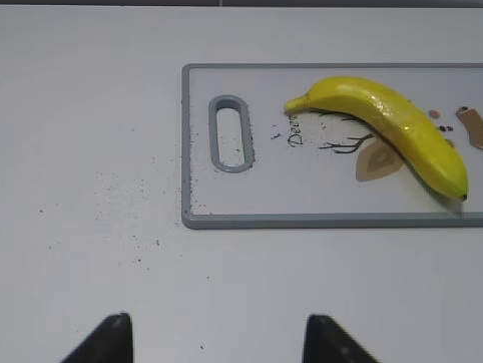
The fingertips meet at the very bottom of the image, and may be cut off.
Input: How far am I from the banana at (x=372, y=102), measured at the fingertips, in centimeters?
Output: 41.1
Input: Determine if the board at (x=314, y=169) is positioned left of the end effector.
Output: no
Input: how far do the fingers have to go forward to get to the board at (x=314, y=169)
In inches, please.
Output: 13.6
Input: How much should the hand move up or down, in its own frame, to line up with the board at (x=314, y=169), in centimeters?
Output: 4.3 down
